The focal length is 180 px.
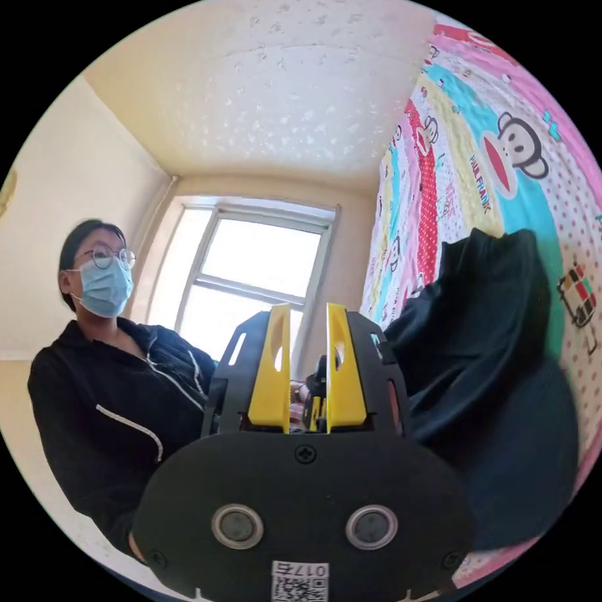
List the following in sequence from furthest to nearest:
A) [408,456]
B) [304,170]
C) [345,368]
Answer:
[304,170] > [345,368] > [408,456]

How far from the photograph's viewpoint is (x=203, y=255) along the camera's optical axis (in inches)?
72.11

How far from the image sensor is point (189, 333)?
5.826 ft

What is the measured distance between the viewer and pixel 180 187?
68.03 inches

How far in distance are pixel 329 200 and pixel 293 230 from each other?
1.539 ft

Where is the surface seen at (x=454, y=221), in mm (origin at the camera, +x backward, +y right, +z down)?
(-322, 364, -196)

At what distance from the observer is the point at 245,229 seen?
6.045ft

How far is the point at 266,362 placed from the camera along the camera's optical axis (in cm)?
7.8

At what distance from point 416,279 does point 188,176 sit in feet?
8.378

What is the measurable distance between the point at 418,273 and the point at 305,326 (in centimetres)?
109.3

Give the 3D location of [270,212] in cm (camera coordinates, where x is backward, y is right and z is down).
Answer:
(-175.9, -31.7, -91.8)

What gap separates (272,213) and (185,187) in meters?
1.187

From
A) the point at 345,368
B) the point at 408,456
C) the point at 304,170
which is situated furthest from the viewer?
the point at 304,170

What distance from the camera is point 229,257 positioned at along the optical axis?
5.988 feet

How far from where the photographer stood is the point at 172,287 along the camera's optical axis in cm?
187.6

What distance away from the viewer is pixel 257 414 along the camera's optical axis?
0.193 ft

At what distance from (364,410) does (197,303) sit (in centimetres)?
208.9

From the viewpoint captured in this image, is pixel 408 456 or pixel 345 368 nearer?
pixel 408 456

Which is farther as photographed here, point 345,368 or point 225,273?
point 225,273

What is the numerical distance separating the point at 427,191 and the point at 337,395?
704 millimetres

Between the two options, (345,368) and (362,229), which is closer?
(345,368)

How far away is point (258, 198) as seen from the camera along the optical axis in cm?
161.7

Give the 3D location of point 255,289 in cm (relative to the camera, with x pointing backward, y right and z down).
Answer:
(-170.5, -43.3, -11.1)
